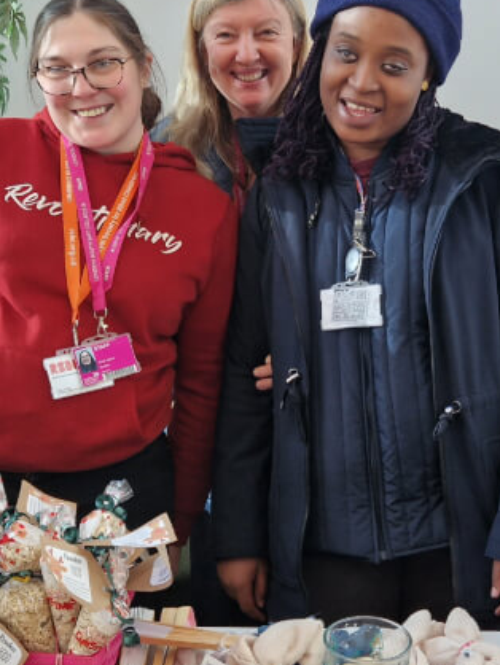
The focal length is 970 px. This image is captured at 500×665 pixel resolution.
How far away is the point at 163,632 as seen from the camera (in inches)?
53.2

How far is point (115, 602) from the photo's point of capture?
1.23 metres

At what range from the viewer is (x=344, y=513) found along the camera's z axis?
1.67m

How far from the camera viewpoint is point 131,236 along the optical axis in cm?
170

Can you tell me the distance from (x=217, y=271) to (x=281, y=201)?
0.17 m

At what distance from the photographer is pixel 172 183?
1.76 metres

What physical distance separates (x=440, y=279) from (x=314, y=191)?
0.91 ft

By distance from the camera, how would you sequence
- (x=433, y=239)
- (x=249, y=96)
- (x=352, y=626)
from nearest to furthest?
(x=352, y=626) < (x=433, y=239) < (x=249, y=96)

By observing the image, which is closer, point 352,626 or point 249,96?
point 352,626

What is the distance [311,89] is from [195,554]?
105cm

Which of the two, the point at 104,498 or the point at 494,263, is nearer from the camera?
the point at 104,498

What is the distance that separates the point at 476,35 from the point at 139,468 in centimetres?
239

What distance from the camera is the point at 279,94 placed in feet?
7.28

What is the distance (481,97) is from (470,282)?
2155 millimetres

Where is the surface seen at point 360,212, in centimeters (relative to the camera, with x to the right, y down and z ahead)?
(19, -20, 166)

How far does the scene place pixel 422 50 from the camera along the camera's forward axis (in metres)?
1.58

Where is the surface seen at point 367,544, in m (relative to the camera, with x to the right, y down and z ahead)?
(0.20, 0.36, 1.67)

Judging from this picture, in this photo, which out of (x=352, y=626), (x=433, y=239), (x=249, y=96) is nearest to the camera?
(x=352, y=626)

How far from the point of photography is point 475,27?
349 cm

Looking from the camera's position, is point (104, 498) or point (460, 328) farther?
point (460, 328)

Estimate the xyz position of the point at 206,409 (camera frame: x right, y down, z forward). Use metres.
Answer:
(-0.08, 0.15, 1.84)

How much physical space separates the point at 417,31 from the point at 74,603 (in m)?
1.01

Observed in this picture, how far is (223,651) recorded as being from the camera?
133 cm
